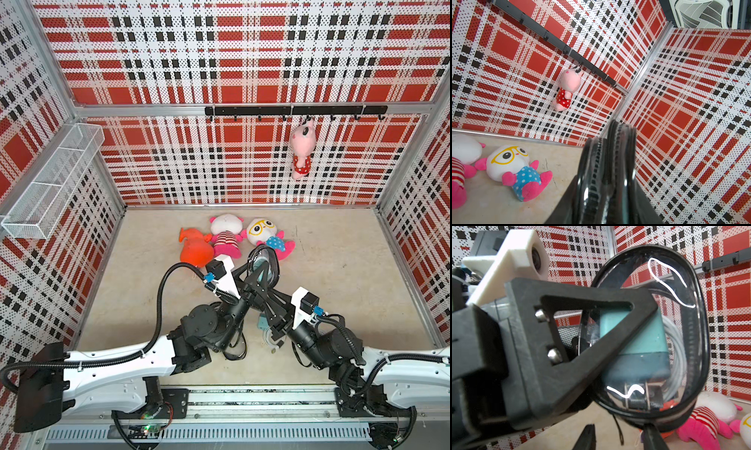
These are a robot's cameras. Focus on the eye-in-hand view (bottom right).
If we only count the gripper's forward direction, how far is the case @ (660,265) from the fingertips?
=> Around 5.7 cm to go.
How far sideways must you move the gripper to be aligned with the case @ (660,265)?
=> Just about 2.7 cm to the right.
